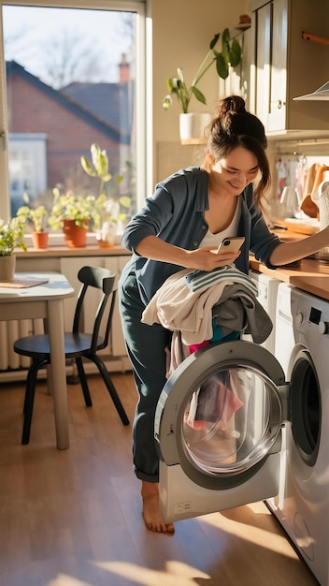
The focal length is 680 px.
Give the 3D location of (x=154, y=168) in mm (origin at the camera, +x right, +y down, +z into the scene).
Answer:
(-58, -731, 4039)

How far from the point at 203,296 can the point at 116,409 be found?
5.68ft

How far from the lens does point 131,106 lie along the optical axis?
163 inches

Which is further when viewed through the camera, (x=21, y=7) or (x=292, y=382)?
(x=21, y=7)

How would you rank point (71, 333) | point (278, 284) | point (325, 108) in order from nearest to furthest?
point (278, 284) → point (325, 108) → point (71, 333)

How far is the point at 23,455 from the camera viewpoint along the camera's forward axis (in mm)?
3025

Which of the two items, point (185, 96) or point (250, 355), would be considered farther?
point (185, 96)

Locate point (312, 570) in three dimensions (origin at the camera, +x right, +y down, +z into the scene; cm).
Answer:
(46, 86, 212)

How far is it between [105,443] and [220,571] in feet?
3.61

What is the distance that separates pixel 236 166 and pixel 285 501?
113cm

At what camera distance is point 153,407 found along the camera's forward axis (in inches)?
94.0

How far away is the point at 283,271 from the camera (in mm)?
2371

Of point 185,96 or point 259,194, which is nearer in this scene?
point 259,194

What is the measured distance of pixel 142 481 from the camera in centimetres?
255

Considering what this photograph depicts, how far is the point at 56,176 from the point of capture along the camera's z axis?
4.09m

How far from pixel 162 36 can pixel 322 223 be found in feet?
5.83

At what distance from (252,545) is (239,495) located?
0.29 meters

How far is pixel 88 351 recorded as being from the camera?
3.29 meters

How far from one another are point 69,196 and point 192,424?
91.7 inches

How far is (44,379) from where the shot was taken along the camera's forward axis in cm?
405

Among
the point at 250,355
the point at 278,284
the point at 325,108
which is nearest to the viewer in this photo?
the point at 250,355

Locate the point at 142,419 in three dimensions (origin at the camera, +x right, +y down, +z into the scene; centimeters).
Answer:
(-8, 44, 240)

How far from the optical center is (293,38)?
9.60ft
